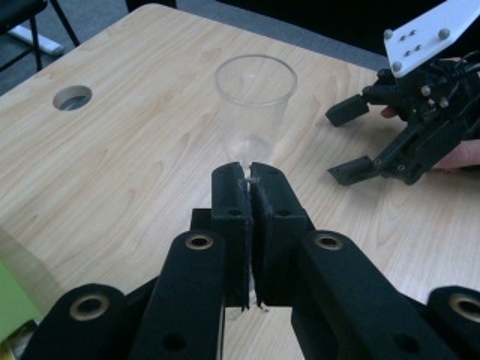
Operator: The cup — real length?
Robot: about 3.9 inches
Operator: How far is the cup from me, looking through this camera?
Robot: about 12.2 inches
